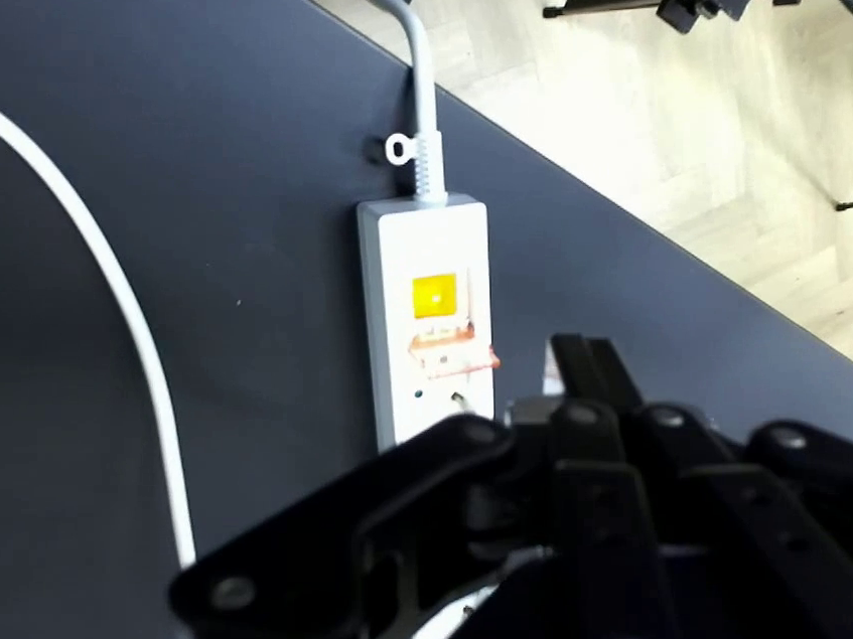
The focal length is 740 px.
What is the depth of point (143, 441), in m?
0.333
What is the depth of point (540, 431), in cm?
13.1
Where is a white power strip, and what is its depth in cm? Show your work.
Location: (423, 241)
Endpoints: (368, 326), (490, 316)
Apparent size = √((490 - 368)² + (326 - 316)²) = 122 px
True size ≈ 5.6 cm
Depth = focal length × true size / apparent size = 740 × 5.6 / 122 = 34.0 cm
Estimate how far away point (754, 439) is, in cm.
12.2
